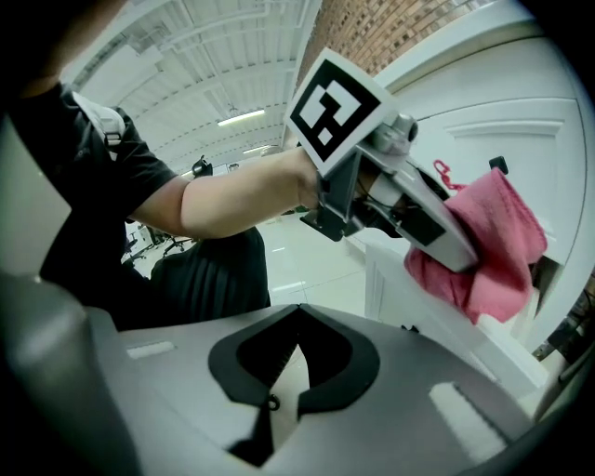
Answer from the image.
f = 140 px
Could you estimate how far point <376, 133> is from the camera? Estimated at 88 millimetres.
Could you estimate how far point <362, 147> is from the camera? Estimated at 85 millimetres.
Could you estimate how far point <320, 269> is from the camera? Estimated at 932 millimetres.
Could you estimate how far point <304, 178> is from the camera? Estimated at 134 millimetres.
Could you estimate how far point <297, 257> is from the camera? Estimated at 1140 millimetres.
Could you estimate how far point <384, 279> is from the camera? Estimated at 208 millimetres.
